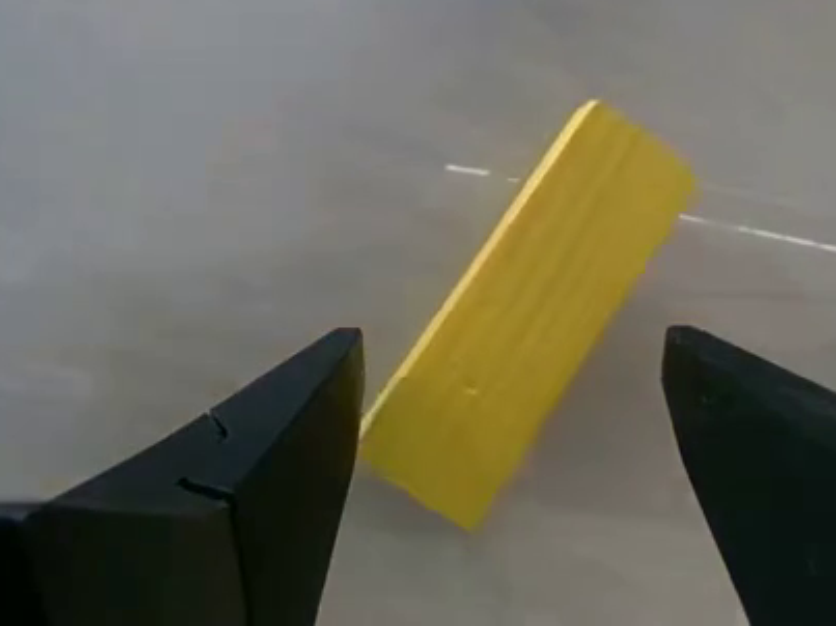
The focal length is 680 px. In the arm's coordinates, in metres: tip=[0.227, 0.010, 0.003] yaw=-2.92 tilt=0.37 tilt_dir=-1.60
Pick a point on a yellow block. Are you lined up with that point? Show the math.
Yellow block: pixel (530, 303)
Going straight down, the gripper lands at: (531, 361)
Gap right in the image ≈ -0.001 m
Gap up in the image ≈ 0.009 m
Image right, in the arm's axes = (cos(yaw), sin(yaw)) = (cos(-2.92), sin(-2.92)) = (-0.976, -0.220)
Image up, in the arm's axes = (-sin(yaw), cos(yaw)) = (0.220, -0.976)
Move = gap right * image right + gap up * image up = -0.001 * (-0.976, -0.220) + 0.009 * (0.220, -0.976) = (0.003, -0.009) m
Target = tip + move = (0.227, 0.010) + (0.003, -0.009) = (0.230, 0.001) m
Length of the move = sqrt(0.003^2 + (-0.009)^2) = 0.009 m
Lined up (within 0.02 m)? 0.009 < 0.02, so yes
